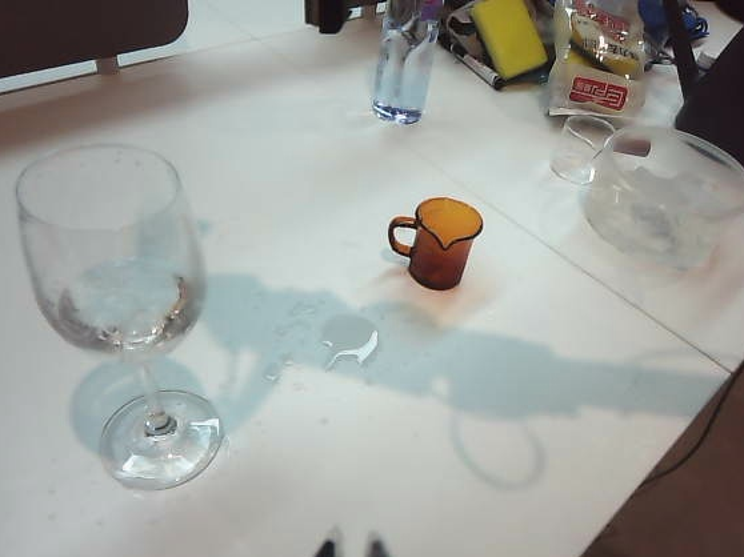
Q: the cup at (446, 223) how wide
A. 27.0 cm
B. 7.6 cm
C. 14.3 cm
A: B. 7.6 cm
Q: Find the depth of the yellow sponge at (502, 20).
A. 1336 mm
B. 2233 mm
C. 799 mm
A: C. 799 mm
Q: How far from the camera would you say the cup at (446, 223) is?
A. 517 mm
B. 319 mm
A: A. 517 mm
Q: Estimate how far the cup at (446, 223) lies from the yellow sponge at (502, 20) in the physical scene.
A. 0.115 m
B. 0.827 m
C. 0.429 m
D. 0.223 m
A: C. 0.429 m
